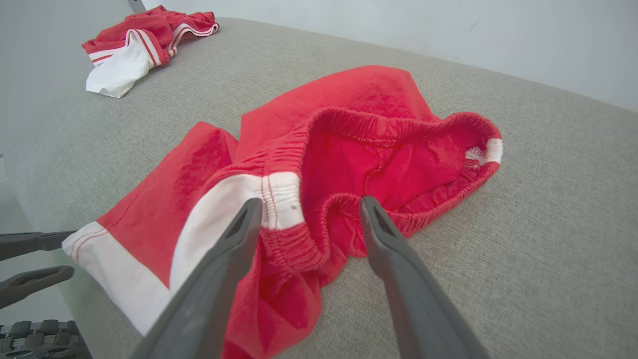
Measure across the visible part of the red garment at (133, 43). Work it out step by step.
Real span ≈ 21.4 cm
Opposite edges: (90, 57), (214, 18)
Span in the image = sqrt((214 - 90)^2 + (57 - 18)^2) = 130 px
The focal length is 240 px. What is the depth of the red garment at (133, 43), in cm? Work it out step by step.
Distance from the camera = focal length * real span / span in the image = 240 * 21.4 / 130 = 39.5 cm
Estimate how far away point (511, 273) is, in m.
0.15
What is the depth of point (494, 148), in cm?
16.1
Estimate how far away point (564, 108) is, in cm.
23.8
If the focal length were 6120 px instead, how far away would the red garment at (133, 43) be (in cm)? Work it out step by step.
Distance from the camera = focal length * real span / span in the image = 6120 * 21.4 / 130 = 1007.4 cm
